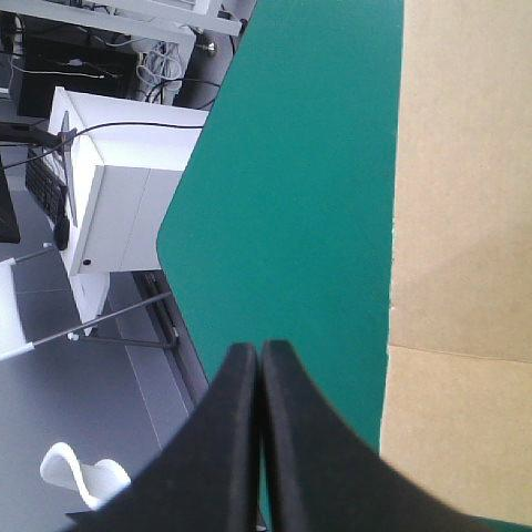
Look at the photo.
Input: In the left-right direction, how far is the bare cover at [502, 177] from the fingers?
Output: Approximately 5.3 in to the right.
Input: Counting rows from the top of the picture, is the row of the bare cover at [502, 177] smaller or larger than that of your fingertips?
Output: The row number is smaller for the bare cover at [502, 177].
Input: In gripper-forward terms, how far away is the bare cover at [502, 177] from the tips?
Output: Something like 7.4 in.
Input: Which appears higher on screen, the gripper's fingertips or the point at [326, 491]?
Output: In the picture, the gripper's fingertips appear higher than the point at [326, 491].
